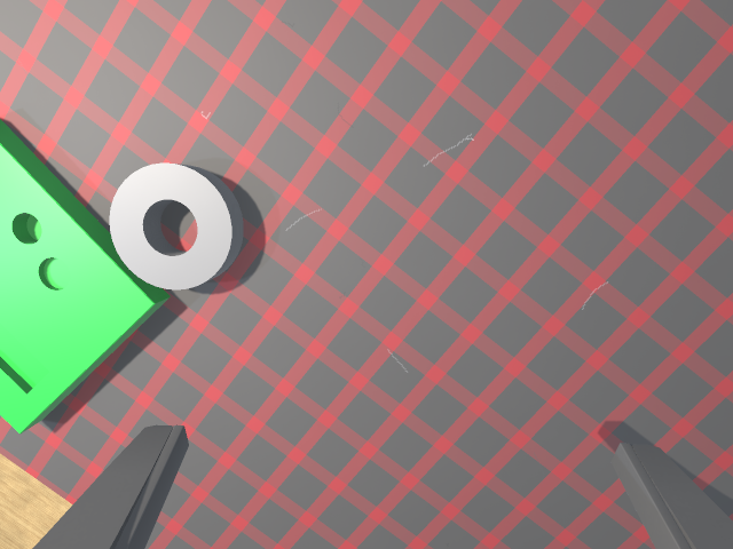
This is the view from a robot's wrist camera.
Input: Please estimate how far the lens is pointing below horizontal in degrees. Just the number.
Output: 78
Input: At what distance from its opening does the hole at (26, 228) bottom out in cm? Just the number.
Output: 1
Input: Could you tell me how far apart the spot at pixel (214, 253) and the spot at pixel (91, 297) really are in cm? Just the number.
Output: 8
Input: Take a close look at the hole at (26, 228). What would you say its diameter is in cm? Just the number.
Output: 2
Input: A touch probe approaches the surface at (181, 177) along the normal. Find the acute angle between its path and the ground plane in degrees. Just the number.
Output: 90
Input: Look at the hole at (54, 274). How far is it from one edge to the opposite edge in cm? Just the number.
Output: 2
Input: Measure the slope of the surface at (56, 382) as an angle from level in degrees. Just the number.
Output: 0
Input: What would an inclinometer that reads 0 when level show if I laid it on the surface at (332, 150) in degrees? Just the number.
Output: 0
